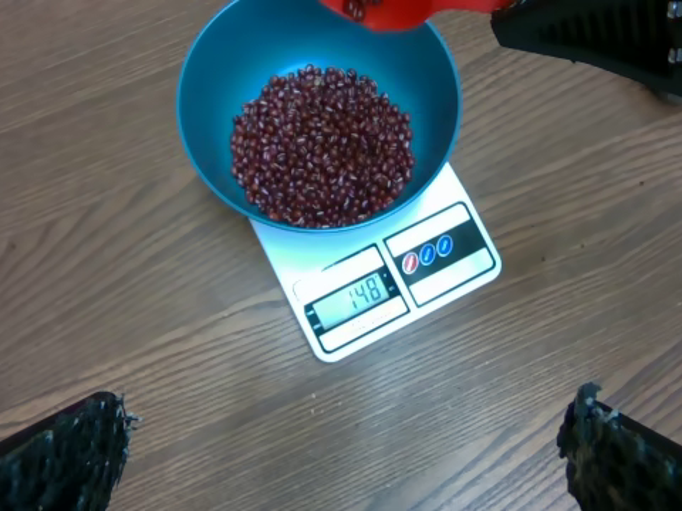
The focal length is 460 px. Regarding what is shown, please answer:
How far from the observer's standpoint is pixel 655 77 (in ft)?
0.509

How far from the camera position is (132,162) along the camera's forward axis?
0.374m

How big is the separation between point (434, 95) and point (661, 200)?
21.6 cm

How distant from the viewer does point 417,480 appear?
0.320 meters

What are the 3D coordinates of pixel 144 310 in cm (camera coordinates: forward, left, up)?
(34.7, 14.7, -4.1)

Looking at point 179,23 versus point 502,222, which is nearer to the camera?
point 502,222

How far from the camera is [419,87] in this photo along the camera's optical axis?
317 millimetres

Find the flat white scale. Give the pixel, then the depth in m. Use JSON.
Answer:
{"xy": [390, 288], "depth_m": 0.333}

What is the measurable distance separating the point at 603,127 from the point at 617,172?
0.136 feet

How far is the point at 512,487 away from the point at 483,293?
138 millimetres

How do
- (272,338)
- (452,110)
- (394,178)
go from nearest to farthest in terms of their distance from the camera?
(452,110)
(394,178)
(272,338)

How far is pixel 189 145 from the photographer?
268 mm

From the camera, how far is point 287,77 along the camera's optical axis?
0.339 m

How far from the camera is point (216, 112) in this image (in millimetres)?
311

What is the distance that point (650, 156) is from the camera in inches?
14.70

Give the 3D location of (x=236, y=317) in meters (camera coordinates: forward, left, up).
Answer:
(0.346, 0.077, -0.046)

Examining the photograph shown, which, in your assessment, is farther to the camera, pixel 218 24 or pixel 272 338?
pixel 272 338

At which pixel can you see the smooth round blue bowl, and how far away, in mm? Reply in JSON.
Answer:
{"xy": [202, 85], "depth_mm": 293}

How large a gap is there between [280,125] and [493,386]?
0.791 ft
